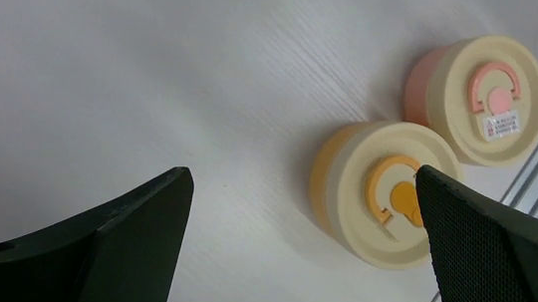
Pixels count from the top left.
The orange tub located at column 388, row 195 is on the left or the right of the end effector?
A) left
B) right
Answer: B
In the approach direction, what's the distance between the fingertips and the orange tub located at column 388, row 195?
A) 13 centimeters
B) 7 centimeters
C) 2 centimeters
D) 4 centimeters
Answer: B
